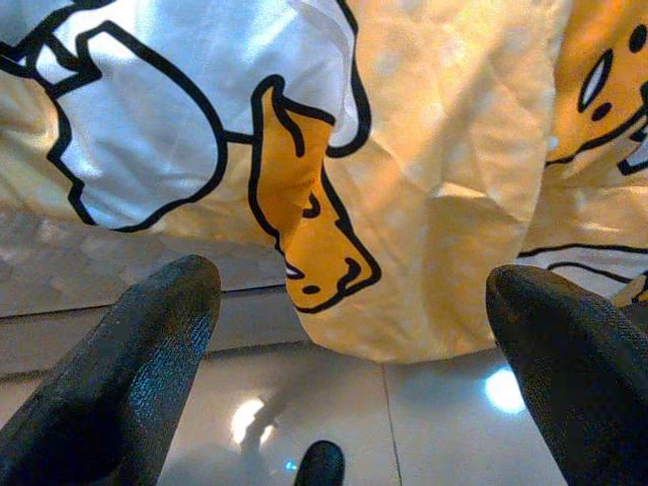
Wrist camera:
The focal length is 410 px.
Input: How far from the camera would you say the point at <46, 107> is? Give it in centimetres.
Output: Along the camera's viewing axis, the point at <46, 107> is 21.9 cm out.
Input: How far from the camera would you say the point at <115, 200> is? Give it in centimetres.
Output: Along the camera's viewing axis, the point at <115, 200> is 25.7 cm out.
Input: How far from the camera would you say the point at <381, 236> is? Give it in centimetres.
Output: Along the camera's viewing axis, the point at <381, 236> is 23.0 cm out.
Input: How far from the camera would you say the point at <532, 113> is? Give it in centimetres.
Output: Along the camera's viewing axis, the point at <532, 113> is 19.0 cm out.
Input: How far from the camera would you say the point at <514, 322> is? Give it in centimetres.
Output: Along the camera's viewing axis, the point at <514, 322> is 9.1 cm out.
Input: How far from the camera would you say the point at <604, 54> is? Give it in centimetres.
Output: Along the camera's viewing axis, the point at <604, 54> is 22.4 cm out.
